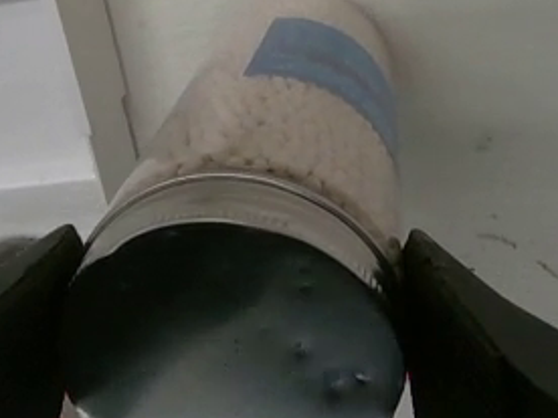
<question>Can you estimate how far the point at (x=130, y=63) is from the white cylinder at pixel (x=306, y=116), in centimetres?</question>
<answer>14.6 centimetres</answer>
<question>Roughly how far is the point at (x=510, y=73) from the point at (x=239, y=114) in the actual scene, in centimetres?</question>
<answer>14.7 centimetres</answer>
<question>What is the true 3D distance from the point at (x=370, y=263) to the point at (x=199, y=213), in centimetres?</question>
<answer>2.7 centimetres</answer>
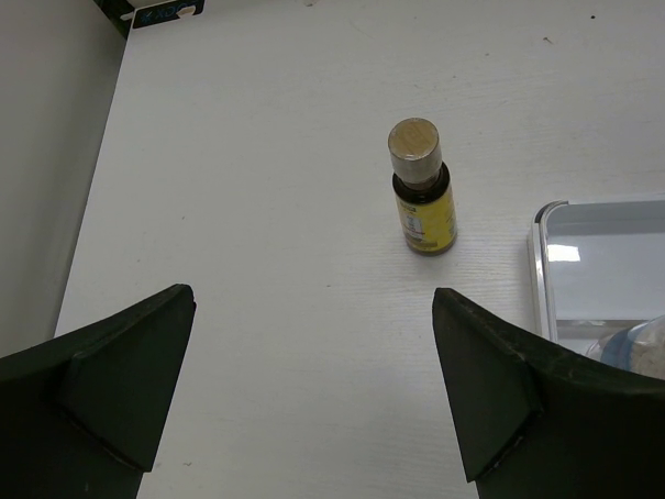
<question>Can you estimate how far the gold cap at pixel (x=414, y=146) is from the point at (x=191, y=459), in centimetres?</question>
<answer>32.0 centimetres</answer>
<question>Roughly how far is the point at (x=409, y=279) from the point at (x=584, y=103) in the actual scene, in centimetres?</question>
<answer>21.7 centimetres</answer>
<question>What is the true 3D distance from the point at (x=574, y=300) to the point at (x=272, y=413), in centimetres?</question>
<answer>25.6 centimetres</answer>
